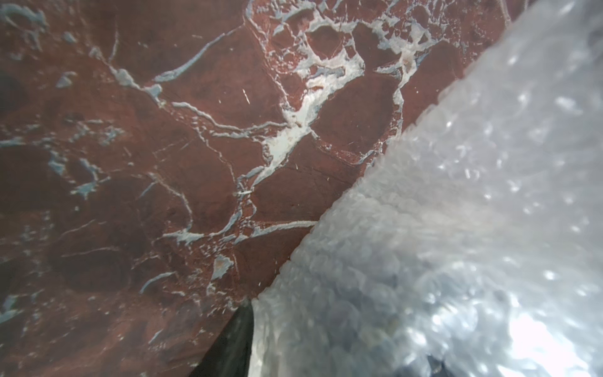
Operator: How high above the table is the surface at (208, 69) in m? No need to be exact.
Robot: 0.00 m
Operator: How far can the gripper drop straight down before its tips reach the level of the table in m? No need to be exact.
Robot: 0.04 m
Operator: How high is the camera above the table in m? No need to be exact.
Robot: 0.13 m
